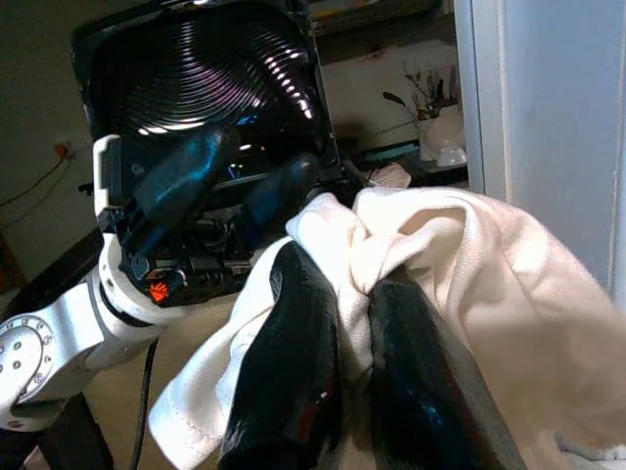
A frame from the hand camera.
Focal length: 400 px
1. Estimate the camera's range to pixel (598, 417). [centimeters]
10.2 centimeters
2. Distance from camera: which is greater, pixel (21, 363) or pixel (193, 383)?
pixel (21, 363)
3. Please tell me the depth of pixel (111, 216) as seen from the camera. [centimeters]
22.4 centimeters
4. How far off is pixel (569, 164) from whoever took this picture? [centimeters]
26.3 centimeters
5. Find the distance between pixel (510, 154) and the camera. [centimeters]
33.5 centimeters
6. So how far away from us is pixel (264, 335) in this picture? [centimeters]
6.6 centimeters
7. If you measured straight from pixel (193, 383) to pixel (264, 335) with a ruler, what would you get? [centimeters]
4.7 centimeters
